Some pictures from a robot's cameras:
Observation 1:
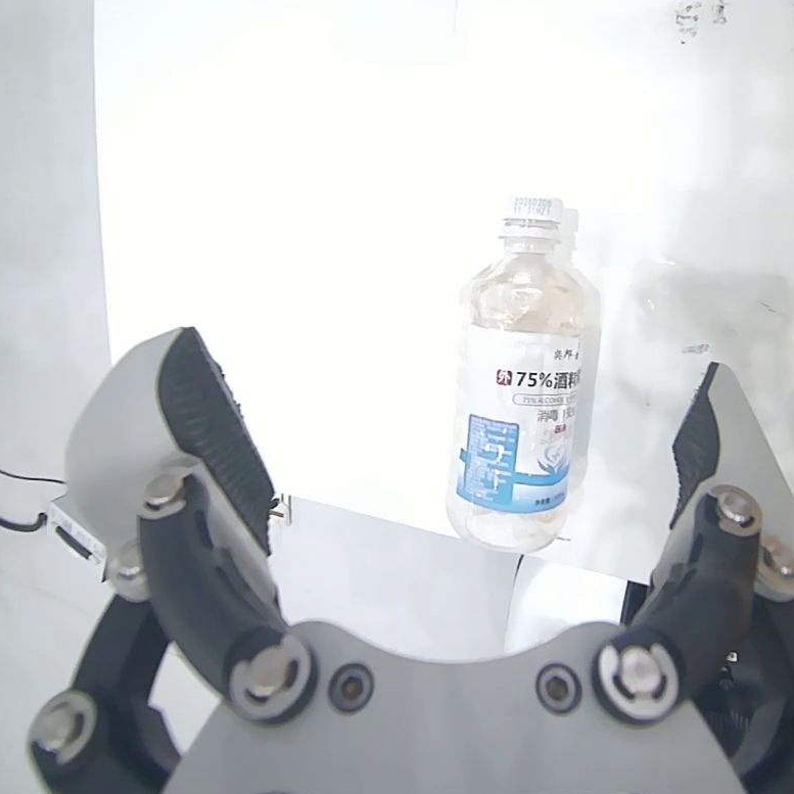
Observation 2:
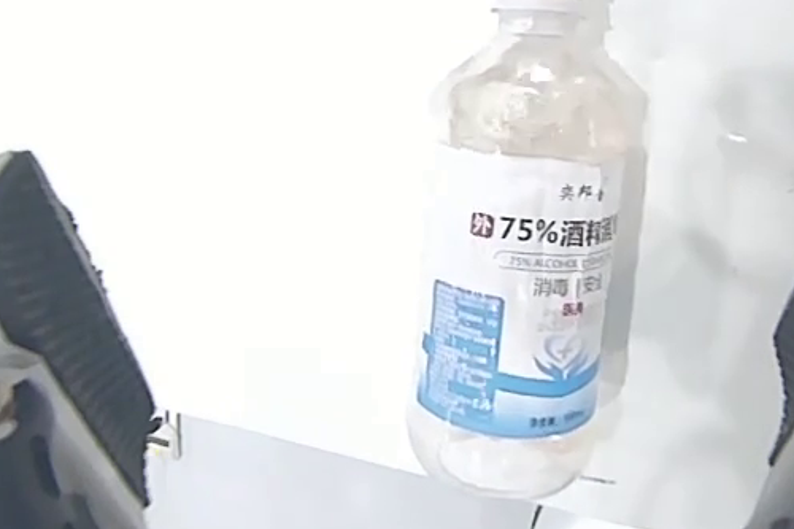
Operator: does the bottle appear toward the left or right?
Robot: right
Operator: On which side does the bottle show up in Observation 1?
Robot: right
